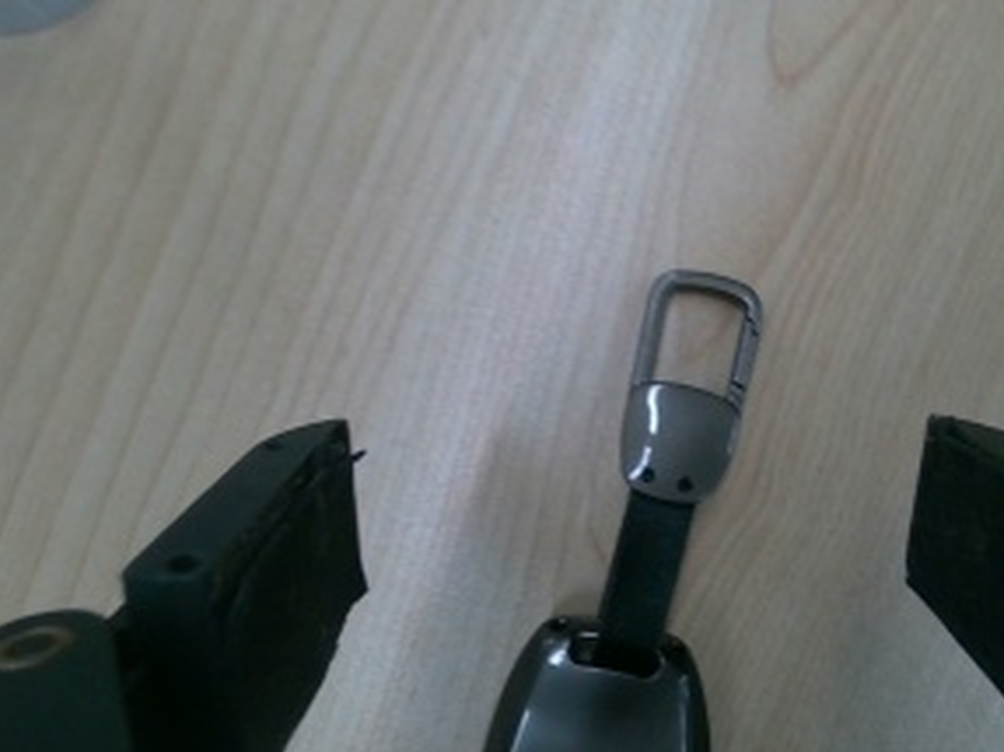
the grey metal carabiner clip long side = 4.4 cm
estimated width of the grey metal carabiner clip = 2.1 cm
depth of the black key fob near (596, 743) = 13.0 cm
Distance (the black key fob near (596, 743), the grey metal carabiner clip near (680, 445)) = 5.4 cm
